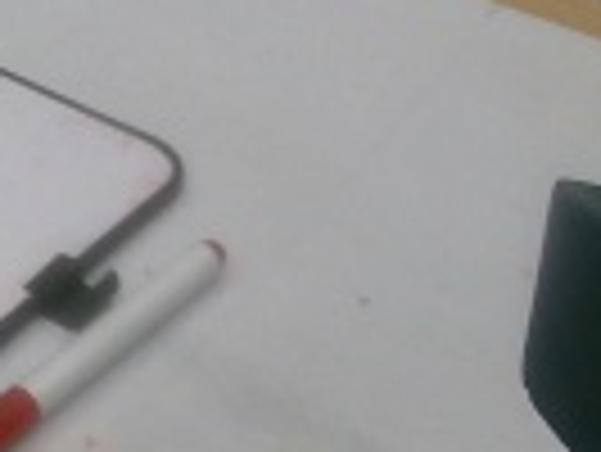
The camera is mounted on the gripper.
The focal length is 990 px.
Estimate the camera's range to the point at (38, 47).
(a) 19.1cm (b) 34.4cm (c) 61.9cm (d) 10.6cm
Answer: b
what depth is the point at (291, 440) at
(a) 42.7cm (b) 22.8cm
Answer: b
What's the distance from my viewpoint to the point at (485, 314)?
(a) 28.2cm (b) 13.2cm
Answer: a
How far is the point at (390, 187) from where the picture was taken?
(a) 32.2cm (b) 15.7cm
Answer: a
